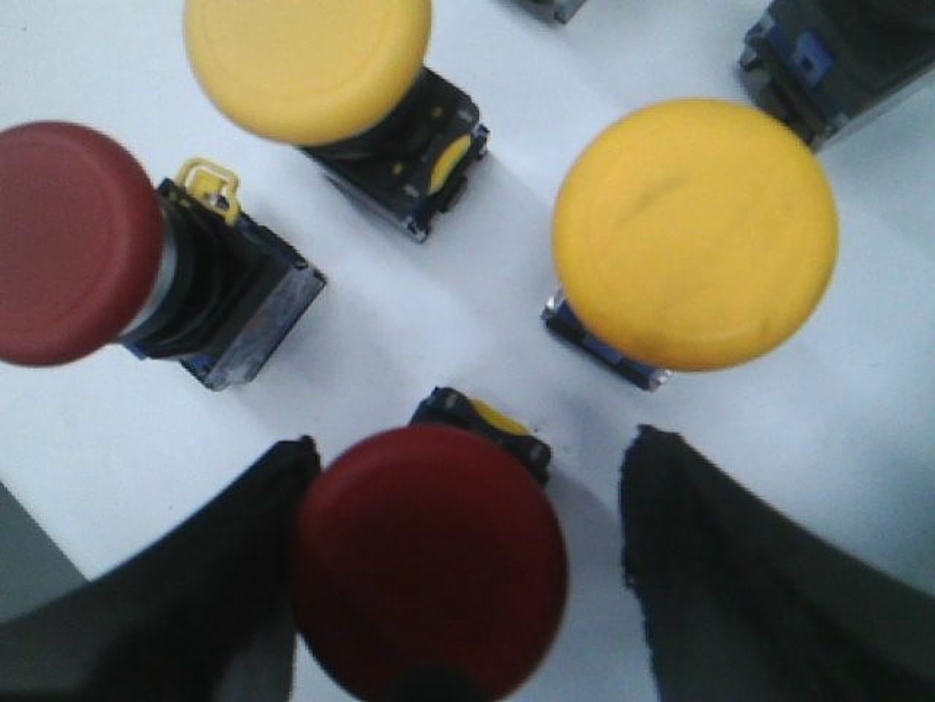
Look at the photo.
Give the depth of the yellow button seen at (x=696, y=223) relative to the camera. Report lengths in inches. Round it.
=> around 4 inches
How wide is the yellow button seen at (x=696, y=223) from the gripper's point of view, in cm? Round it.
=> around 4 centimeters
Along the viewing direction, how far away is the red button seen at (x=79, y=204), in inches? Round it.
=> around 4 inches
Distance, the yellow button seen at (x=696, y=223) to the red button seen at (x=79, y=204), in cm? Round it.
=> around 9 centimeters
